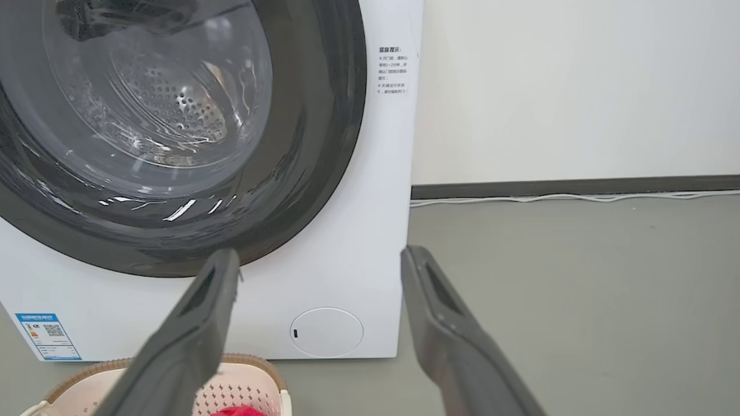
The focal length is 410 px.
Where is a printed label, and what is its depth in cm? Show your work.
Position in the image: (391, 72)
Endpoints: (392, 46), (392, 93)
Span in the image = 93 - 46 = 47 px
Actual span ≈ 4.7 cm
Distance = focal length × actual span / span in the image = 410 × 4.7 / 47 = 41.0 cm
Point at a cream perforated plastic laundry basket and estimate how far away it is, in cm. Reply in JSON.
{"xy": [249, 385], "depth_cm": 54.5}
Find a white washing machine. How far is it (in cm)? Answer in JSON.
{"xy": [153, 43], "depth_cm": 46.7}
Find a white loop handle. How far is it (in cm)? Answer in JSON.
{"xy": [33, 411], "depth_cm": 46.2}
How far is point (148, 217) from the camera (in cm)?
52.2
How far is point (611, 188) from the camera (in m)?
1.155
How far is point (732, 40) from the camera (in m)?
0.929
